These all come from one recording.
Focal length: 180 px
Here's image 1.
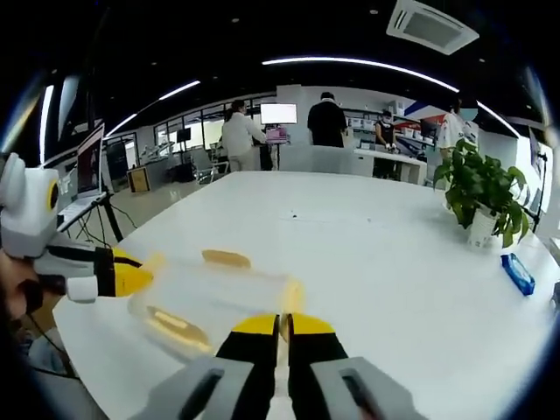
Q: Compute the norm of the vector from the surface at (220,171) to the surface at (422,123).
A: approximately 159.1 in
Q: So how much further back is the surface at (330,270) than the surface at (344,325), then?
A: approximately 4.0 in
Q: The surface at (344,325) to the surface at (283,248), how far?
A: approximately 8.0 in
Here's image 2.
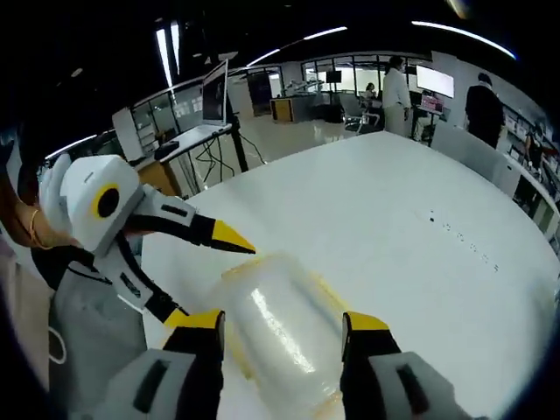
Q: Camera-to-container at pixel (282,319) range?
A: approximately 8.7 in
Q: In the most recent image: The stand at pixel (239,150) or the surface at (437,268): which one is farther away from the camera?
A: the stand at pixel (239,150)
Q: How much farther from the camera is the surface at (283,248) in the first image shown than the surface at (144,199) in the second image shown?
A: 9.3 in
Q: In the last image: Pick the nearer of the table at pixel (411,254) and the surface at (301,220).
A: the table at pixel (411,254)
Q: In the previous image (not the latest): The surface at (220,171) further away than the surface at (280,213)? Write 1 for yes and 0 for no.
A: 1
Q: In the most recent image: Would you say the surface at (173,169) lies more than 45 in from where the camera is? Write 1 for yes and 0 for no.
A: 1
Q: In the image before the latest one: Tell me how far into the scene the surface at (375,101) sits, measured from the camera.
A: approximately 140.6 in
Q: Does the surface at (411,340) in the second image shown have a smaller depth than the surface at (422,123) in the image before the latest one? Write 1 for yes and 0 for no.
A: 1
